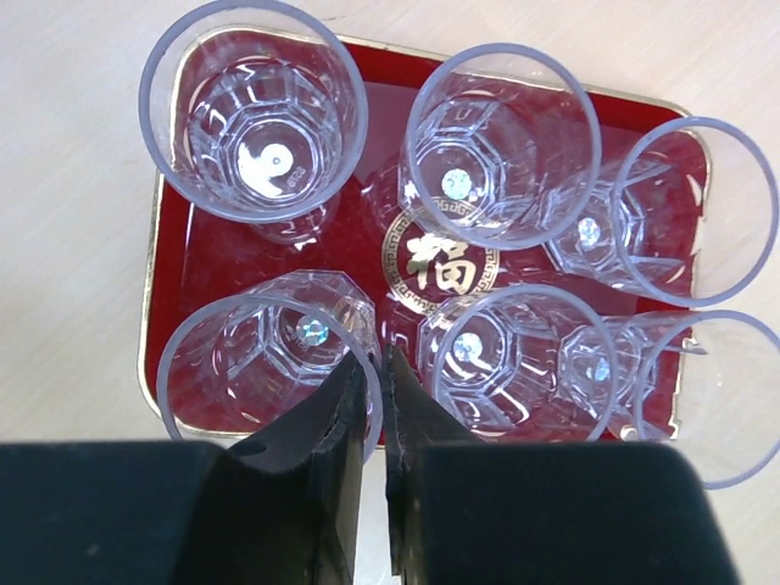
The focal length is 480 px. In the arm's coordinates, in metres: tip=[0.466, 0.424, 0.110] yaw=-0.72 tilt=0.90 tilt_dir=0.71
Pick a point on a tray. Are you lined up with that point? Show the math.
Tray: pixel (207, 258)
Where the gripper would land if lowered vertically: (375, 358)
Offset right in the picture: about -0.062 m
Offset up in the picture: about 0.036 m
Picture right, in the arm's axes = (cos(yaw), sin(yaw)) = (cos(-0.72), sin(-0.72)) = (0.752, -0.659)
Picture up, in the arm's axes = (-sin(yaw), cos(yaw)) = (0.659, 0.752)
Move = offset right * picture right + offset up * picture up = -0.062 * (0.752, -0.659) + 0.036 * (0.659, 0.752) = (-0.023, 0.068) m
Target = tip + move = (0.466, 0.424) + (-0.023, 0.068) = (0.443, 0.492) m
Length of the move = sqrt((-0.023)^2 + 0.068^2) = 0.072 m
Lined up (within 0.02 m)? 0.072 >= 0.02, so no
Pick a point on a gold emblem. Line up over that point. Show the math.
Gold emblem: pixel (429, 268)
Where the gripper would land if lowered vertically: (375, 358)
Offset right in the picture: about 0.034 m
Offset up in the picture: about 0.032 m
Picture right, in the arm's axes = (cos(yaw), sin(yaw)) = (cos(-0.72), sin(-0.72)) = (0.752, -0.659)
Picture up, in the arm's axes = (-sin(yaw), cos(yaw)) = (0.659, 0.752)
Move = offset right * picture right + offset up * picture up = 0.034 * (0.752, -0.659) + 0.032 * (0.659, 0.752) = (0.047, 0.002) m
Target = tip + move = (0.466, 0.424) + (0.047, 0.002) = (0.513, 0.426) m
Length of the move = sqrt(0.047^2 + 0.002^2) = 0.047 m
Lined up before moving (within 0.02 m)? 0.047 >= 0.02, so no
